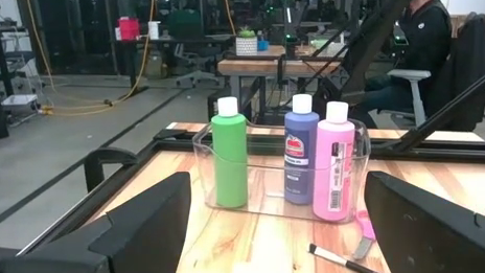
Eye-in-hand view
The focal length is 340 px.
the blue bottle at (303, 119) offset left or right of the gripper ... Right: 5.9 centimeters
forward fingertip travel left to the green bottle at (228, 122) ... 34.3 centimeters
sideways offset of the pink bottle at (336, 133) from fingertips ... Right: 9.5 centimeters
the green bottle at (228, 122) lateral offset from jaws ... Left: 4.6 centimeters
the pink bottle at (336, 133) depth value ... 43.6 centimeters
